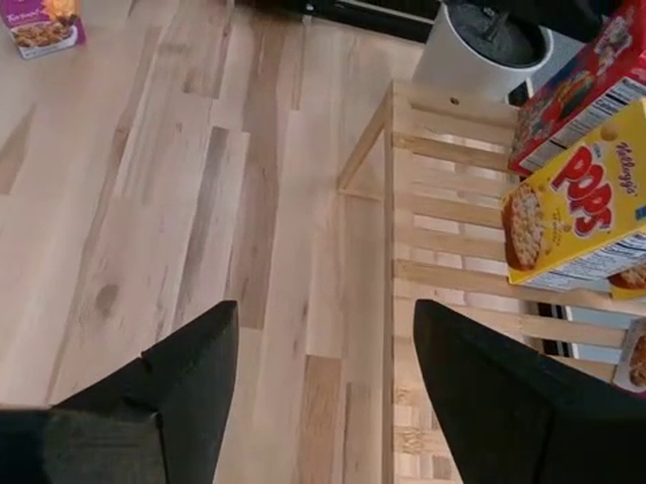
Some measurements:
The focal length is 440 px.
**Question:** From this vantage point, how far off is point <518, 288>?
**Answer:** 32.4 cm

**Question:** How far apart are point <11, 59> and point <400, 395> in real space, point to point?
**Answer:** 54.1 cm

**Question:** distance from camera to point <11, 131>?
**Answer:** 43.7 cm

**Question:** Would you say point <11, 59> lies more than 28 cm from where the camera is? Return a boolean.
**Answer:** true

